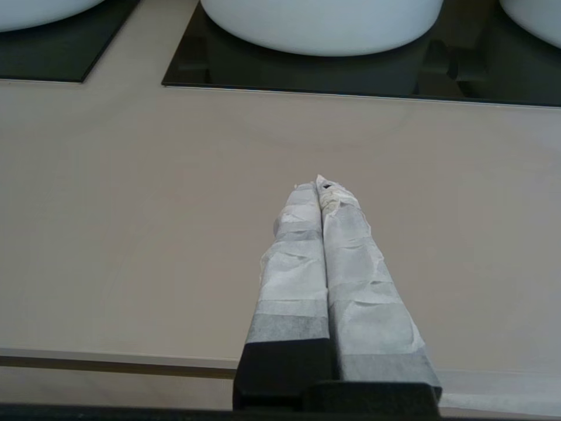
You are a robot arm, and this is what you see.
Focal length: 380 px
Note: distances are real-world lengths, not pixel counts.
spatial distance pixel 349,24 to pixel 234,273:
277 millimetres
camera-nearest of pixel 234,273 and pixel 48,75:
pixel 234,273
distance camera to pixel 108,131:
331 millimetres
pixel 340,347 camera range:
71 millimetres
camera depth of pixel 349,24:
373 millimetres
